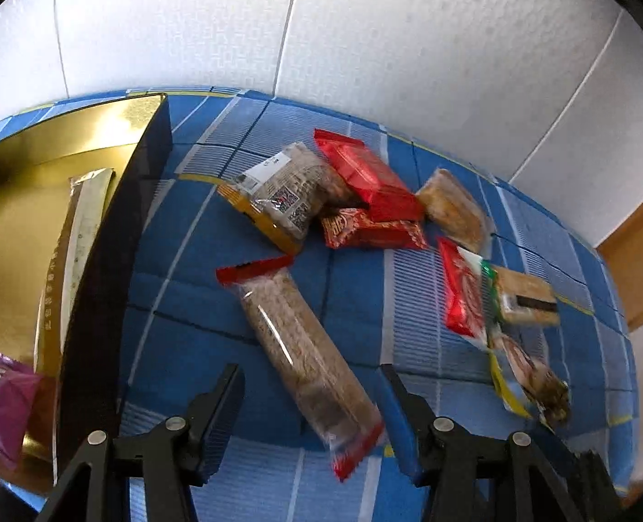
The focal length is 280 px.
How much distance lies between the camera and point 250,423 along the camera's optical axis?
115mm

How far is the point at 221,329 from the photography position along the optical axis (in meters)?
0.138

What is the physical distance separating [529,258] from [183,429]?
1.104 ft

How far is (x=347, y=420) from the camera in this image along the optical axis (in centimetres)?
10.1

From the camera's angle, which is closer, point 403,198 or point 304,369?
point 304,369

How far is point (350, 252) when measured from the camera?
188 millimetres

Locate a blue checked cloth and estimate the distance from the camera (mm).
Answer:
[266, 501], 94 mm

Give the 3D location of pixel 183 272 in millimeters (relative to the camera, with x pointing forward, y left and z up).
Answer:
(150, 80, -5)

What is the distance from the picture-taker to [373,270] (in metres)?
0.185

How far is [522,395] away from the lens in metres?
0.123

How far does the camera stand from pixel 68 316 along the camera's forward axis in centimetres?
10.4

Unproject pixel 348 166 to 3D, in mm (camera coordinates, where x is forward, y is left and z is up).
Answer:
(219, -22, 77)

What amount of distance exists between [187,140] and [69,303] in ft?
0.570

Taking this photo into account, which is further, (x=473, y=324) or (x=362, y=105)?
(x=362, y=105)

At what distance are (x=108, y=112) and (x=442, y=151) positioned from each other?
37.2 centimetres

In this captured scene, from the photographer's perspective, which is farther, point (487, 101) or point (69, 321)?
point (487, 101)

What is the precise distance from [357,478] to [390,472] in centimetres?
1.9

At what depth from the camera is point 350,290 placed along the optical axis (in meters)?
0.171
